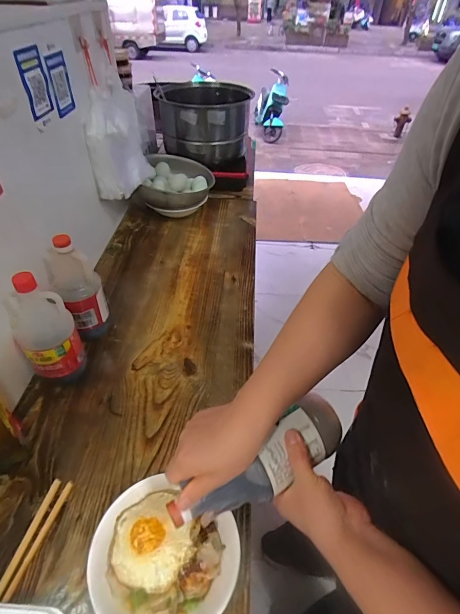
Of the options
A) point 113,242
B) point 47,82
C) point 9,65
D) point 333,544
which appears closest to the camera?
point 333,544

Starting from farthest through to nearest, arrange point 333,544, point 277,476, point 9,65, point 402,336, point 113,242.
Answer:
point 113,242
point 9,65
point 277,476
point 333,544
point 402,336

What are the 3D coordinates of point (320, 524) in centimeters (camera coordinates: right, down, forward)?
(8.5, 20.3, 33.2)

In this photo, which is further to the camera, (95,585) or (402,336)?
(95,585)

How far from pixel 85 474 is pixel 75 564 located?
107 millimetres

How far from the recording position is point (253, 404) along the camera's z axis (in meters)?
0.35

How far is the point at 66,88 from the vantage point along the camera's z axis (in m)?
0.70

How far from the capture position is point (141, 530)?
0.40 meters

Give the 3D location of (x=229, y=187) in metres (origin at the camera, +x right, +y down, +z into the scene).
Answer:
(-0.002, -0.376, 1.119)

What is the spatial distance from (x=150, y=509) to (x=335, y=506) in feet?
0.71

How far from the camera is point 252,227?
1.00 m

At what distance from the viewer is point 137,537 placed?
0.40m

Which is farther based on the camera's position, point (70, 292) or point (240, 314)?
point (240, 314)

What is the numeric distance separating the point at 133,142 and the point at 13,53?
37.6cm

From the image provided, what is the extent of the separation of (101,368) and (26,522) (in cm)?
25.2

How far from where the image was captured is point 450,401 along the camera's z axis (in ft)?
0.67

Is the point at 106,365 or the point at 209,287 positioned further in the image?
the point at 209,287

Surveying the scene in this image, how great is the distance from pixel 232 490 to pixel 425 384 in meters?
0.24

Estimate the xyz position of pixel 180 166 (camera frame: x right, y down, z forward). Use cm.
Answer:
(-14.8, -41.6, 105.3)

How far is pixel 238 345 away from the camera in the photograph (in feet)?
2.26

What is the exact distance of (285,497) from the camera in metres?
0.39

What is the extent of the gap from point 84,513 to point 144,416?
0.15 metres

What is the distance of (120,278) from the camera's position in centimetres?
82.7
